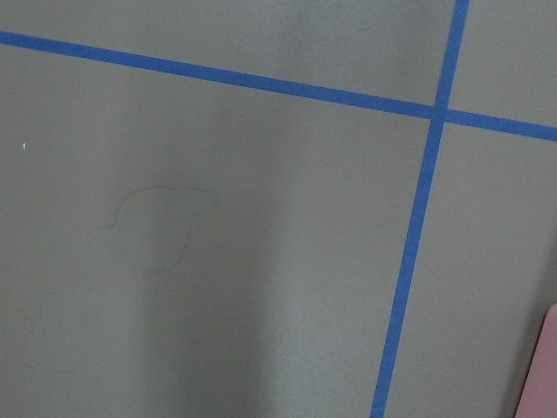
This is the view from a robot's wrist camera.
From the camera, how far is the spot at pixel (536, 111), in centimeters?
Estimated at 35.5 cm.

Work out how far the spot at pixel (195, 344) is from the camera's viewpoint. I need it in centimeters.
Looks like 37.2 cm.

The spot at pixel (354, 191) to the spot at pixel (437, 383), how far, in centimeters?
About 15.6 cm, straight-line.

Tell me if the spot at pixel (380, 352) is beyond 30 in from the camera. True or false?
False.

